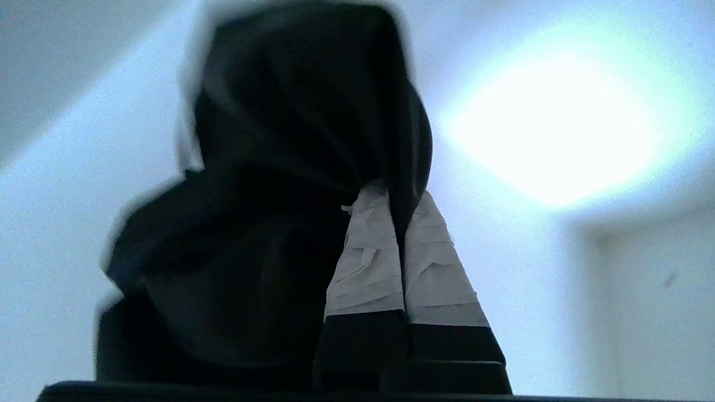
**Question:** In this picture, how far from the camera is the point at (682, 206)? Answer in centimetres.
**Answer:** roughly 58.9cm

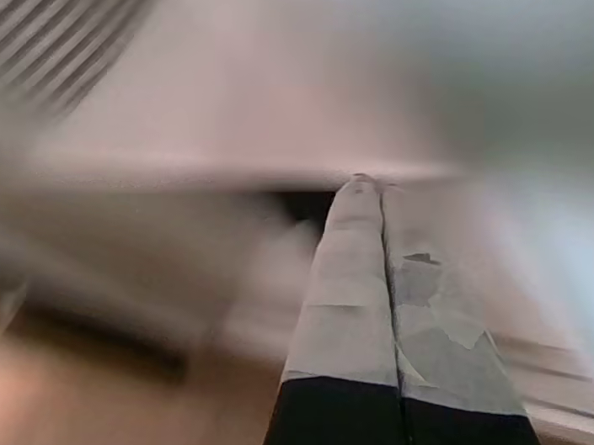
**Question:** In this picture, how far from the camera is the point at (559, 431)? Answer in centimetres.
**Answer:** roughly 68.3cm

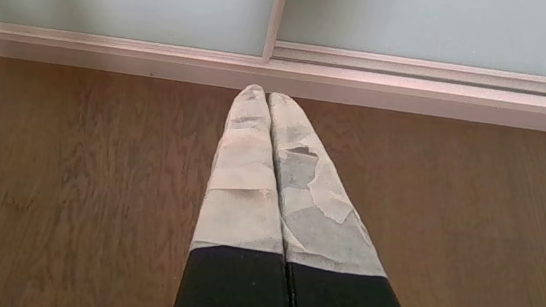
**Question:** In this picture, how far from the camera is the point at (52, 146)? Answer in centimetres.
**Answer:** roughly 73.7cm

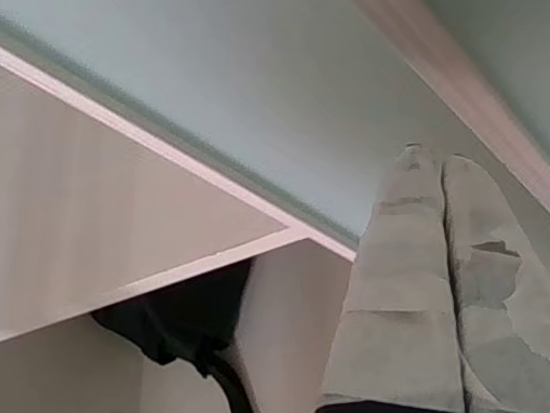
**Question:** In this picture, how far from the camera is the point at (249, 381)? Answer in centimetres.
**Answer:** roughly 103.6cm

